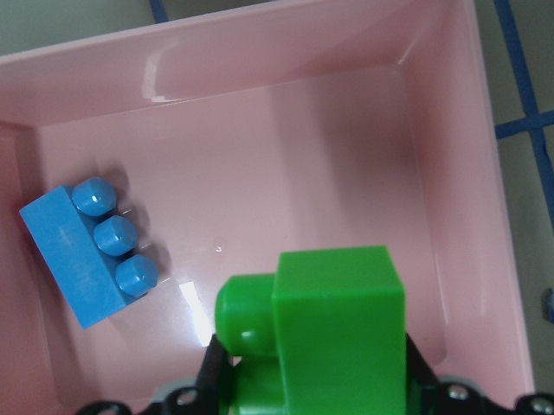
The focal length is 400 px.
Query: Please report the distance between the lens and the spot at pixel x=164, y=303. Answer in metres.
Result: 0.292
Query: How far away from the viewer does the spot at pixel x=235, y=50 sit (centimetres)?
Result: 23.3
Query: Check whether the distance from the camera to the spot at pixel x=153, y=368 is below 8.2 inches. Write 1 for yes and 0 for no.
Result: 0
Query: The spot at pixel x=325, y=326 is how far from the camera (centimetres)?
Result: 12.2
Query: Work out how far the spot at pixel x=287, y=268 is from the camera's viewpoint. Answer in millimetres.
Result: 135
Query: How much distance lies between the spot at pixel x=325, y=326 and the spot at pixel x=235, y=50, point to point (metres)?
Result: 0.174
